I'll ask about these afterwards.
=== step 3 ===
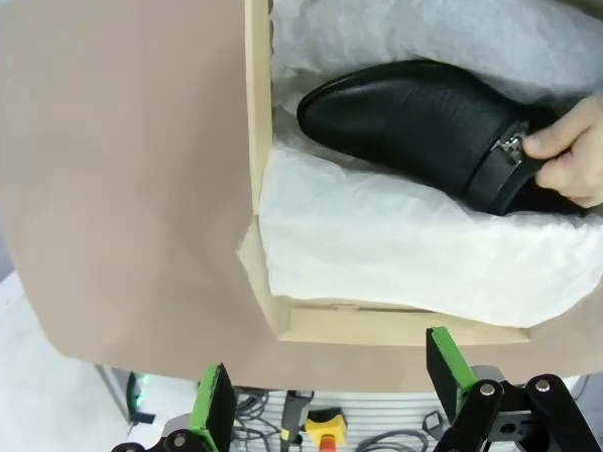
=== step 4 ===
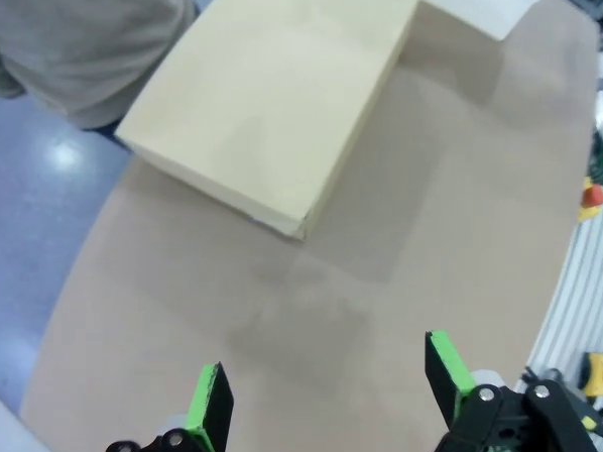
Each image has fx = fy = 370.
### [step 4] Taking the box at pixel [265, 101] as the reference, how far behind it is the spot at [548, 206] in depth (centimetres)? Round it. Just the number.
10

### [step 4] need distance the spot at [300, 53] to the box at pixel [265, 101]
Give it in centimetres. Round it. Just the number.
7

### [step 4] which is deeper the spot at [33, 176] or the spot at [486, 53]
spot at [33, 176]

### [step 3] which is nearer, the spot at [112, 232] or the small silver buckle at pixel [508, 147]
small silver buckle at pixel [508, 147]

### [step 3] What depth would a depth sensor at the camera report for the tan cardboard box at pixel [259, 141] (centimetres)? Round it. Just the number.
25

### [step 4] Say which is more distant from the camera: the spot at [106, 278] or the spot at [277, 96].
spot at [106, 278]

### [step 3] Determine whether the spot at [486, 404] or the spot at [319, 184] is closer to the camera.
spot at [486, 404]

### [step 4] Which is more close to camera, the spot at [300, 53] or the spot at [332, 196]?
spot at [300, 53]

